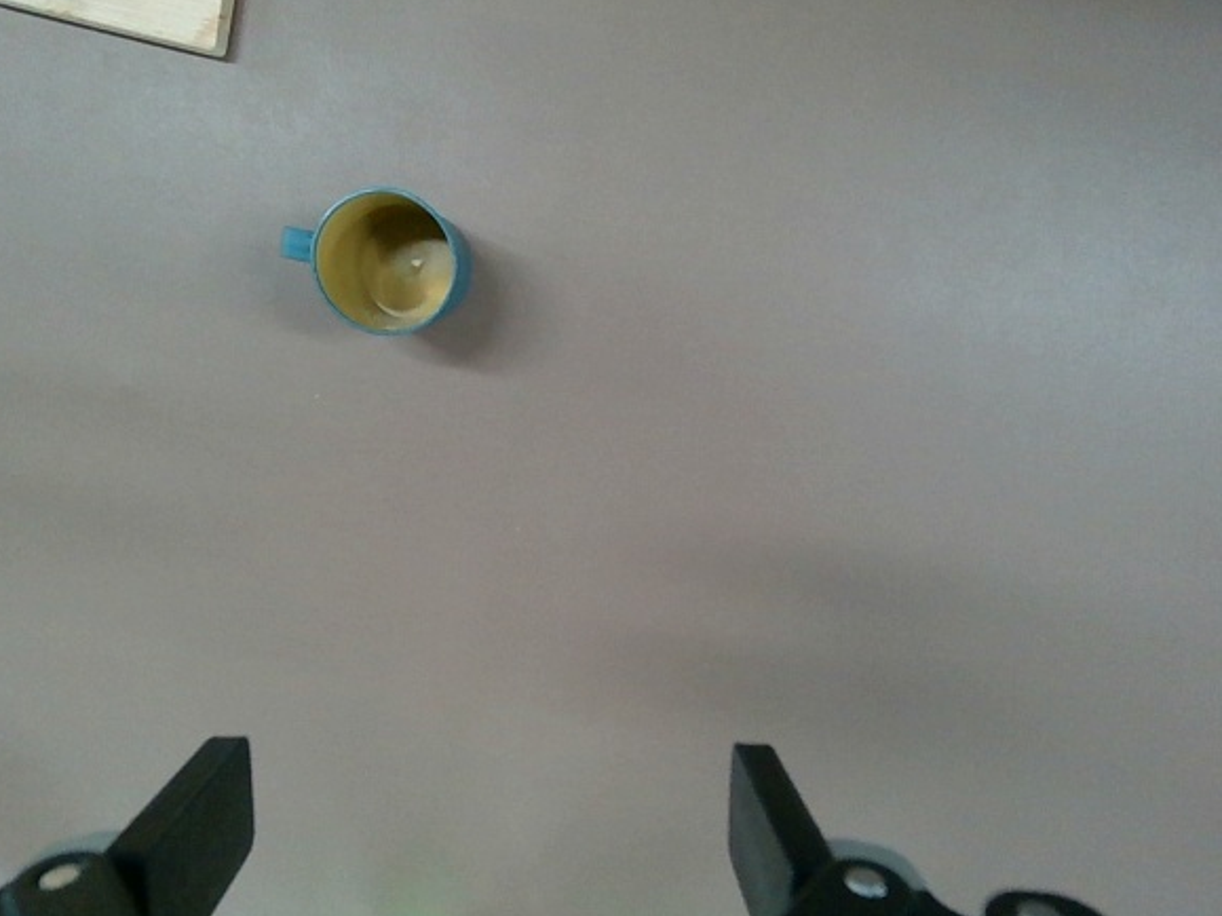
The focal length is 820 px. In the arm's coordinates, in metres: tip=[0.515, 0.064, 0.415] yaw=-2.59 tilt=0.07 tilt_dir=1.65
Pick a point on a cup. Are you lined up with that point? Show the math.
Cup: pixel (389, 260)
Going straight down, the gripper lands at: (550, 442)
Gap right in the image ≈ -0.108 m
Gap up in the image ≈ 0.125 m
Image right, in the arm's axes = (cos(yaw), sin(yaw)) = (cos(-2.59), sin(-2.59)) = (-0.852, -0.524)
Image up, in the arm's axes = (-sin(yaw), cos(yaw)) = (0.524, -0.852)
Move = gap right × image right + gap up × image up = -0.108 × (-0.852, -0.524) + 0.125 × (0.524, -0.852) = (0.158, -0.050) m
Goal = tip + move = (0.515, 0.064) + (0.158, -0.050) = (0.673, 0.014) m
Distance to move = √(0.158² + (-0.050)²) = 0.166 m
Lined up (within 0.02 m)? 0.166 ≥ 0.02, so no
